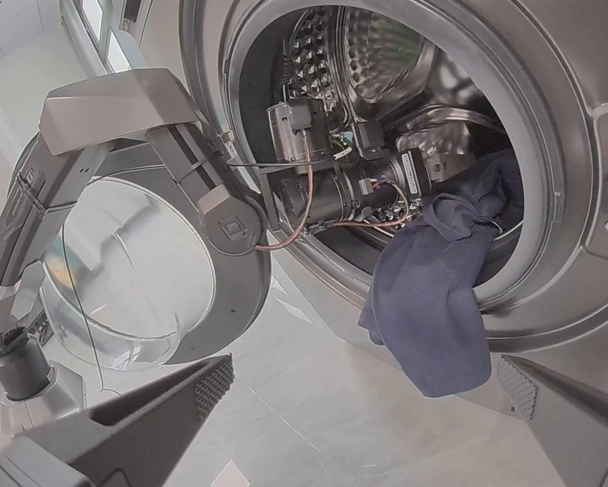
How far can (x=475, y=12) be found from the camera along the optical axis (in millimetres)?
85

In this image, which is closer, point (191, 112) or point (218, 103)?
point (191, 112)

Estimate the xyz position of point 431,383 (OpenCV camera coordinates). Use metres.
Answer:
(0.121, 0.143, 0.251)

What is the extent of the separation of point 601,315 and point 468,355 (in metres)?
0.118

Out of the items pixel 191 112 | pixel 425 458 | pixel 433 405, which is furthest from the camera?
pixel 433 405

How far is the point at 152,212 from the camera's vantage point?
0.359 metres

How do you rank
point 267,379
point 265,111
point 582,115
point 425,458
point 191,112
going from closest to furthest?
1. point 582,115
2. point 191,112
3. point 265,111
4. point 425,458
5. point 267,379

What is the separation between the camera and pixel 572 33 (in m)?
0.061

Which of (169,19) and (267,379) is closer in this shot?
(169,19)

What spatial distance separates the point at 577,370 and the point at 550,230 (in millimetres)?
175

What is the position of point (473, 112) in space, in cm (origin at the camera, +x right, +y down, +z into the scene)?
(25.5, -20.2, 35.8)

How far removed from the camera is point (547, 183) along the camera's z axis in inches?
4.34

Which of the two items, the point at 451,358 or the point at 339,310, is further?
the point at 339,310

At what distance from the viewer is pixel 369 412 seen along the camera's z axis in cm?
52.2

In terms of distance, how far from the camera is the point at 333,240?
14.86 inches

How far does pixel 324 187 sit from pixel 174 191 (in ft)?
0.711

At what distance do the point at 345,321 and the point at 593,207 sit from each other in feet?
1.562

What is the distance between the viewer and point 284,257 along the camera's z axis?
0.488m

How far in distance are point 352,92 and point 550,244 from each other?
46.6 centimetres

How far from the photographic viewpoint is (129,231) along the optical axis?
35.5cm

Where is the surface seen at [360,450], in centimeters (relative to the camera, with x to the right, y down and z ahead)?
(9.1, 39.5, 47.0)

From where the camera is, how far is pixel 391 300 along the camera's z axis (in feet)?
0.875

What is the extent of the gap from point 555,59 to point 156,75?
0.277 meters
